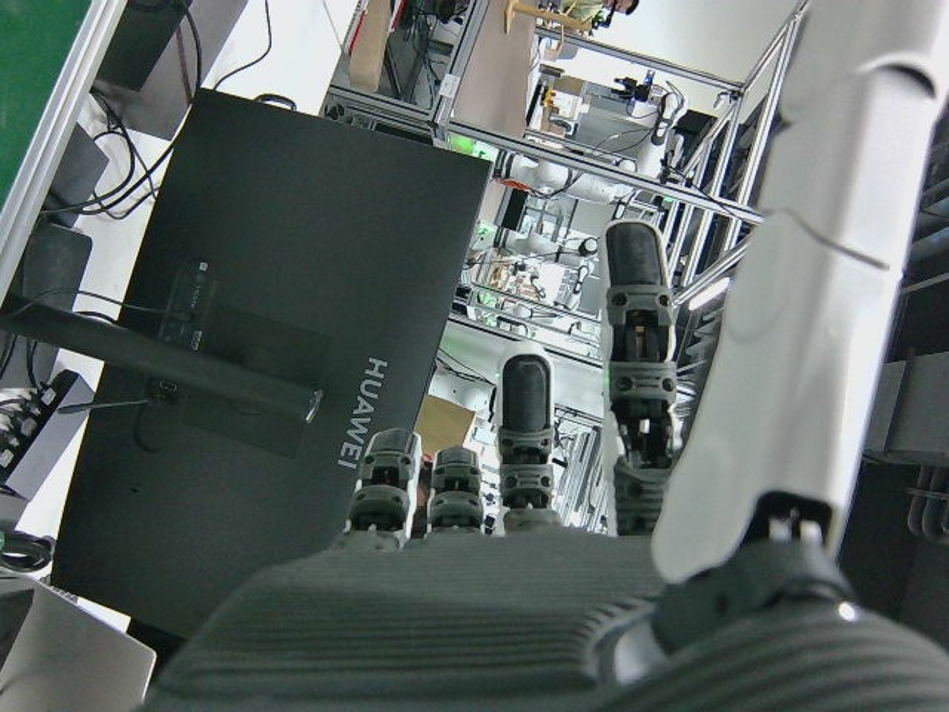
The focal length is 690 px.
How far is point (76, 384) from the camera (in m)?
0.76
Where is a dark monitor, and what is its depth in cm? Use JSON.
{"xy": [307, 238], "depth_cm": 66.4}
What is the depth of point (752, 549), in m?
0.07
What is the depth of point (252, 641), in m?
0.08
